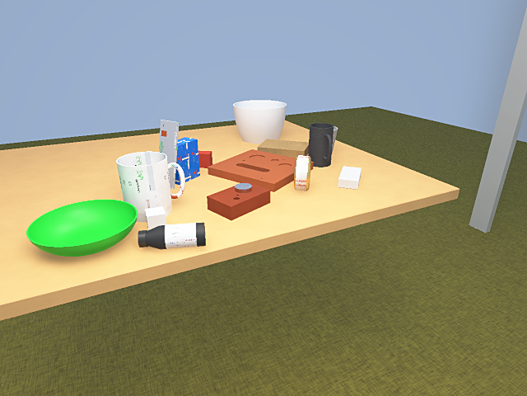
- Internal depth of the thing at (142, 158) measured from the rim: 12 cm
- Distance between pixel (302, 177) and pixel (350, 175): 15 cm
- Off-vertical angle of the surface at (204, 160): 0 degrees
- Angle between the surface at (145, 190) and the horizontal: 89 degrees
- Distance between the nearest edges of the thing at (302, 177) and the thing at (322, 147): 11 cm
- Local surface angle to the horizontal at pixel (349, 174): 0 degrees
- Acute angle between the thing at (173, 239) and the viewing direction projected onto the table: 81 degrees
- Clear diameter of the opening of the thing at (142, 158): 10 cm
